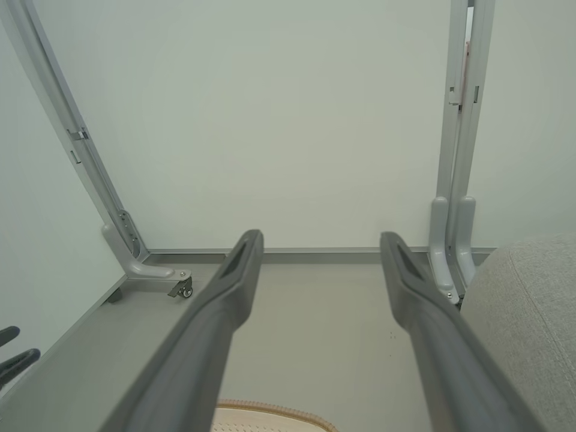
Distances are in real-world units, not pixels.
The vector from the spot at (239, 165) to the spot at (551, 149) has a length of 759 millimetres.
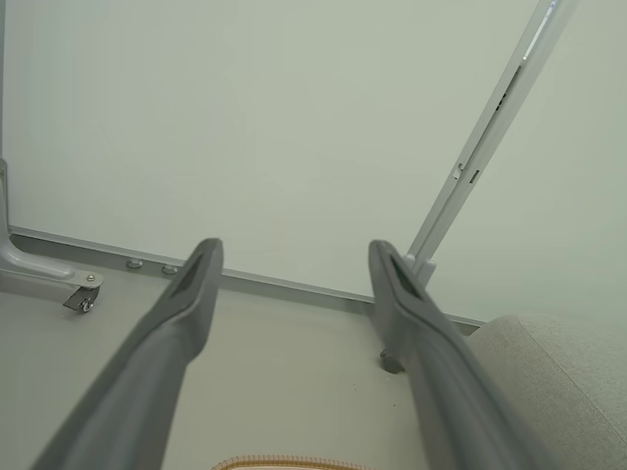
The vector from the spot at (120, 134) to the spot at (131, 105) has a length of 65 millimetres.
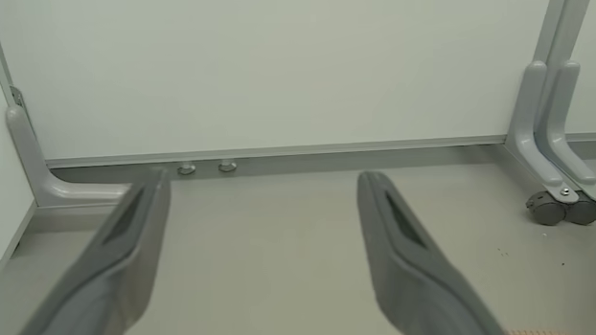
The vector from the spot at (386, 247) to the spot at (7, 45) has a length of 847 millimetres.
